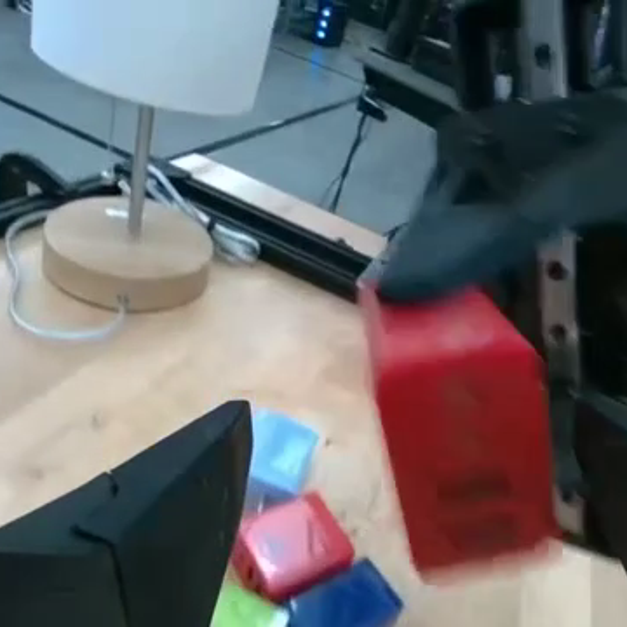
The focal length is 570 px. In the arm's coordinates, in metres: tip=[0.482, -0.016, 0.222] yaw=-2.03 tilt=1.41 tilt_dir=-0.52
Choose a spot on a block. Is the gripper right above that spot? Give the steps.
Block: at (462, 427)
Spot straight below the gripper: (410, 417)
Offset right in the image: about 0.005 m
Offset up in the image: about -0.012 m
Image right, in the arm's axes = (cos(yaw), sin(yaw)) = (cos(-2.03), sin(-2.03)) = (-0.443, -0.896)
Image up, in the arm's axes = (-sin(yaw), cos(yaw)) = (0.896, -0.443)
Move = offset right * image right + offset up * image up = 0.005 * (-0.443, -0.896) + (-0.012) * (0.896, -0.443) = (-0.013, 0.001) m
Target = tip + move = (0.482, -0.016) + (-0.013, 0.001) = (0.469, -0.015) m
Length of the move = sqrt((-0.013)^2 + 0.001^2) = 0.013 m
Lined up (within 0.02 m)? 0.013 < 0.02, so yes
